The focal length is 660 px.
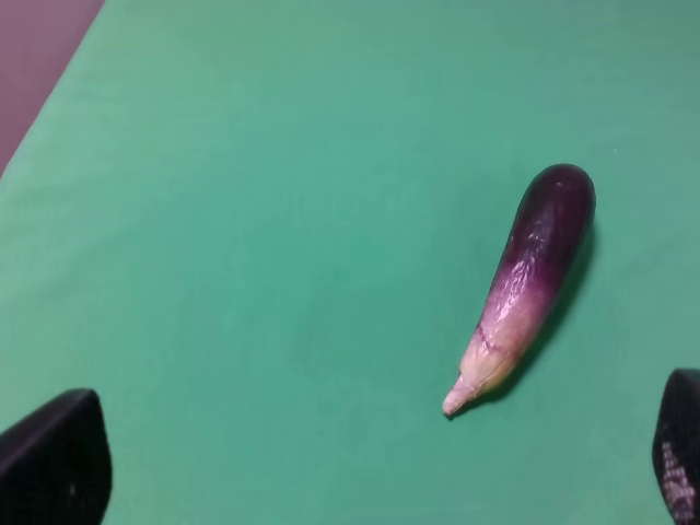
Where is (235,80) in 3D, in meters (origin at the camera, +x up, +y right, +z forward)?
(0.130, -0.084, 0.465)

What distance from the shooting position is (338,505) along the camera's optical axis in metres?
0.324

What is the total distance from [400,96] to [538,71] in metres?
0.106

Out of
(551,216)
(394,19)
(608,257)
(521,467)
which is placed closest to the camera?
(521,467)

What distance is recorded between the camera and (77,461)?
0.095m

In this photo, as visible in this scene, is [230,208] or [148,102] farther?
[148,102]

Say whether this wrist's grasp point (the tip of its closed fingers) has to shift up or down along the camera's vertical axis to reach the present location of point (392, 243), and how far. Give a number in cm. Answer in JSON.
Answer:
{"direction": "up", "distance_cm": 4.4}

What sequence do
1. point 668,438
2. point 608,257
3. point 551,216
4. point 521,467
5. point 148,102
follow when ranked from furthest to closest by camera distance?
point 148,102
point 608,257
point 551,216
point 521,467
point 668,438

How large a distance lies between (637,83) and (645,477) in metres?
0.452

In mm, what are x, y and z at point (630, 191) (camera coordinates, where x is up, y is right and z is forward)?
(48, 179, 435)

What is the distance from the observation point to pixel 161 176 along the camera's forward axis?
419 mm

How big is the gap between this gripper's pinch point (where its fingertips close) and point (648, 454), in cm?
4.8

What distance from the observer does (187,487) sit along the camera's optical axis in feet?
1.061

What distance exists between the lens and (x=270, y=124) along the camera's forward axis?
447 millimetres

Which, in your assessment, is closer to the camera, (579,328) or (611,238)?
(579,328)

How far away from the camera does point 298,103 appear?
458 millimetres

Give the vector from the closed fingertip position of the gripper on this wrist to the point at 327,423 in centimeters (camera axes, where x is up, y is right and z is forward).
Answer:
(-5.2, -1.8, 22.1)

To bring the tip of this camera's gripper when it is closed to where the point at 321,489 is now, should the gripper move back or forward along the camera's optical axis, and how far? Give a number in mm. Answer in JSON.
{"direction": "forward", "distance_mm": 204}

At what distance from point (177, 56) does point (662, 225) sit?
346 millimetres

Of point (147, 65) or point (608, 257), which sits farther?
point (147, 65)

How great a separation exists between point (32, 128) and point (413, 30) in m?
0.277

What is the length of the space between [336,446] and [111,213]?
19.6cm

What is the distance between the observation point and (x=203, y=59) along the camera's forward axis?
474 mm

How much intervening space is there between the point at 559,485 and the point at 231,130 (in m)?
0.292

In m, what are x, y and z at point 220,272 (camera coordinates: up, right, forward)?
(-0.004, -0.079, 0.386)

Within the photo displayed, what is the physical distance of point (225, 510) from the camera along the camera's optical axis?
1.051 ft

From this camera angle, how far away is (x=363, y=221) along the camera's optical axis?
0.411m
